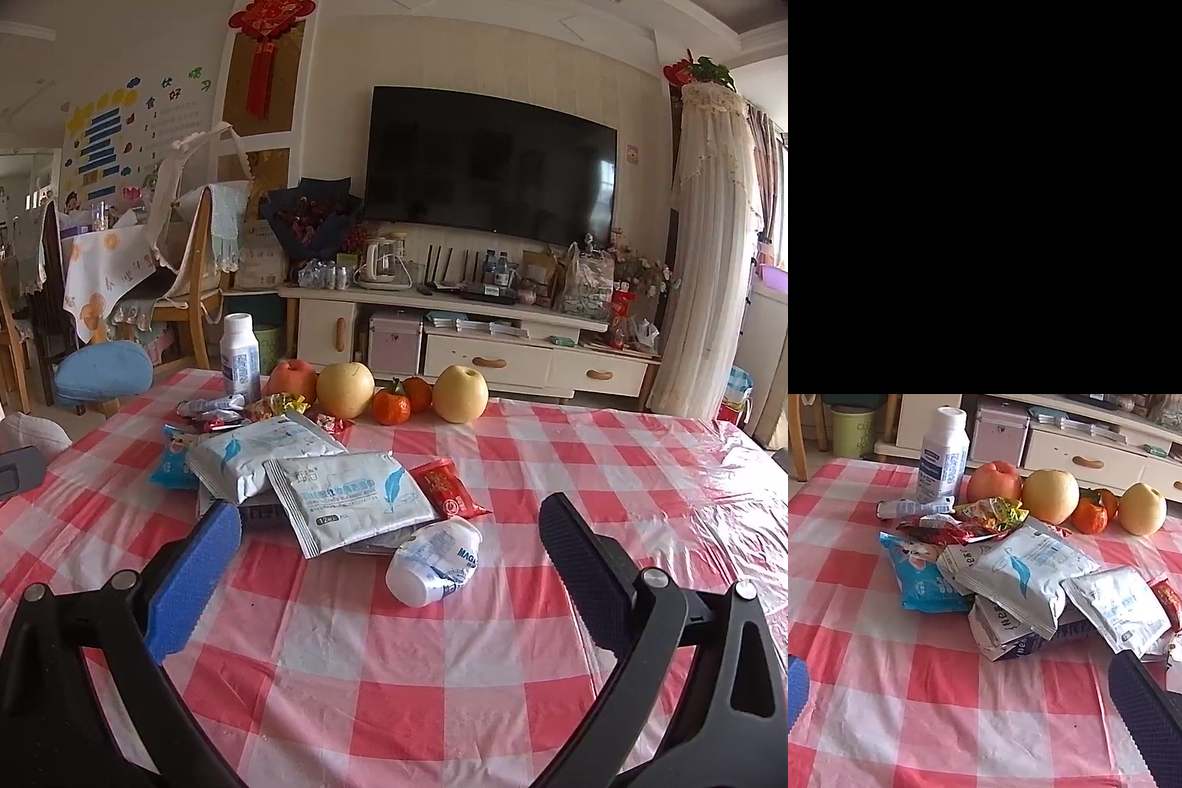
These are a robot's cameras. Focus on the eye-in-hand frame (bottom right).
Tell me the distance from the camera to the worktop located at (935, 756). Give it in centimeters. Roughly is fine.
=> 23 centimeters
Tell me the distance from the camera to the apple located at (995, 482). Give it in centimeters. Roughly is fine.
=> 47 centimeters
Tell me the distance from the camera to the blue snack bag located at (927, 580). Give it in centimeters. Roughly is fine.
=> 34 centimeters
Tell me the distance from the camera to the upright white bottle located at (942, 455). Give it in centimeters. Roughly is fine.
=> 44 centimeters
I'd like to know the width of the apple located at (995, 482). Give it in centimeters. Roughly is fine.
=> 7 centimeters
